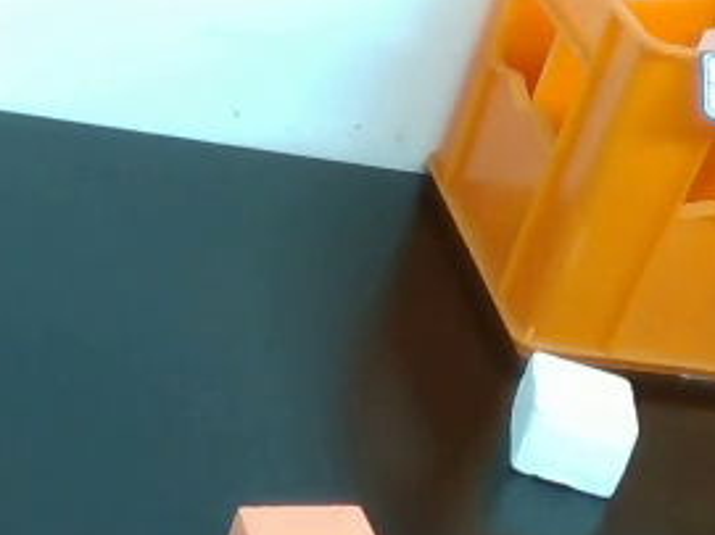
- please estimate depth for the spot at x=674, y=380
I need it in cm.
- About 61.9 cm
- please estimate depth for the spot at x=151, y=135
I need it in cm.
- About 66.1 cm
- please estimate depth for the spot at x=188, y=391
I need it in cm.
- About 52.2 cm
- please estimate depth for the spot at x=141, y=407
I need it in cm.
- About 50.8 cm
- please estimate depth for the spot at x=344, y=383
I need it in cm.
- About 55.3 cm
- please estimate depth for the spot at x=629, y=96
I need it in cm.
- About 53.9 cm
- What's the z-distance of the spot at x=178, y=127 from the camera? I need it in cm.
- About 66.1 cm
